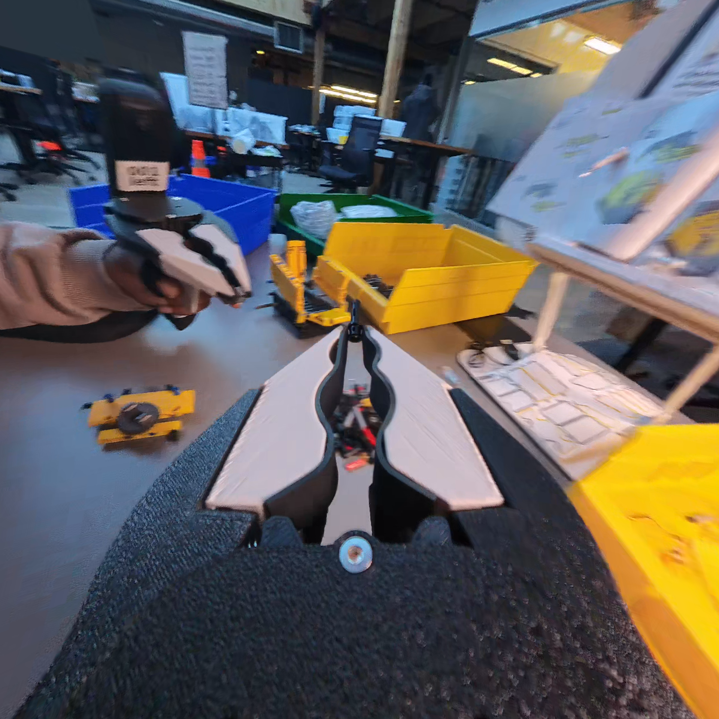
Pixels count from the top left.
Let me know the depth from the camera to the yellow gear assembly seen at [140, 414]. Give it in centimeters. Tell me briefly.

It's about 24.5 centimetres away.

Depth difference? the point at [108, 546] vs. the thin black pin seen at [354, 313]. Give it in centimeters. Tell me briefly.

I'd say 2.6 centimetres.

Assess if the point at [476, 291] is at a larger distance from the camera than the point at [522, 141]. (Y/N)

N

